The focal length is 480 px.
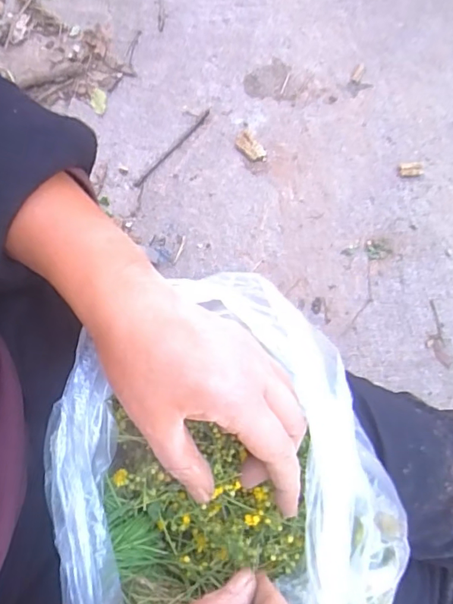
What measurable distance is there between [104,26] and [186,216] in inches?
18.83

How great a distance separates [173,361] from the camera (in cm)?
23.3

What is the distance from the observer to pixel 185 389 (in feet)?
0.761

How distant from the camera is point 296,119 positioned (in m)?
0.868

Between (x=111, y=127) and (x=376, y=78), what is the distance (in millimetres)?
507

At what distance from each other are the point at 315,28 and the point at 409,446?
919 mm

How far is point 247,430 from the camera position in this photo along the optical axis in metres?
0.238

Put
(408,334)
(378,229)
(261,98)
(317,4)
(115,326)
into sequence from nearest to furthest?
(115,326), (408,334), (378,229), (261,98), (317,4)

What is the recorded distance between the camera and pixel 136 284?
9.65 inches

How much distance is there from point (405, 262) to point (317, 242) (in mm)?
140

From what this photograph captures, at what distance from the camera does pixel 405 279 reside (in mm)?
733

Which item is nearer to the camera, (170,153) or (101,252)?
(101,252)

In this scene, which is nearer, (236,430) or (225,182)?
(236,430)

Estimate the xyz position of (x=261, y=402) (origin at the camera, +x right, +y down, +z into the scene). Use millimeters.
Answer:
(18, 51, 240)

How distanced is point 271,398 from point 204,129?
705mm

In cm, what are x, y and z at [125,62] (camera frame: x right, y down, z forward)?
(-19.5, -46.0, 91.5)

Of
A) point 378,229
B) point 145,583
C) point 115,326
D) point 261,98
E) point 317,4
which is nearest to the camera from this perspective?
point 115,326

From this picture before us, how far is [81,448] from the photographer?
0.818 ft

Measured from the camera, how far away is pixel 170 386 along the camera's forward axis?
0.232 metres

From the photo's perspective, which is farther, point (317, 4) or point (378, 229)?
point (317, 4)

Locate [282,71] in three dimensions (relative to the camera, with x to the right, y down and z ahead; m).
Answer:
(0.107, -0.445, 0.920)

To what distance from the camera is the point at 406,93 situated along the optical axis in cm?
88.8

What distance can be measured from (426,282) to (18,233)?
0.634 metres
